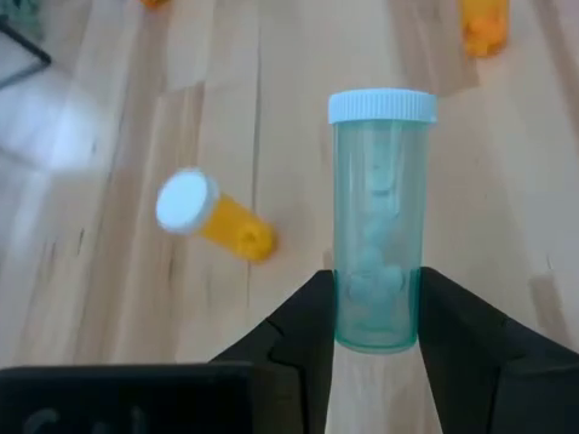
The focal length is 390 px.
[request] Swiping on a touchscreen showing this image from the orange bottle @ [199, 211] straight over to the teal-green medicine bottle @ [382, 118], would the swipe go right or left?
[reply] Right
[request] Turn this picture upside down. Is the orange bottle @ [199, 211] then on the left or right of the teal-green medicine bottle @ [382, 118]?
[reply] Right
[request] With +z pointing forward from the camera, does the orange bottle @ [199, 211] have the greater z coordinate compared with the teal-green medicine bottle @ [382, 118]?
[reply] Yes
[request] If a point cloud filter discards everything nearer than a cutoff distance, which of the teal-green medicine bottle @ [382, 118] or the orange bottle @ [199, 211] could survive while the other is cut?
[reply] The orange bottle
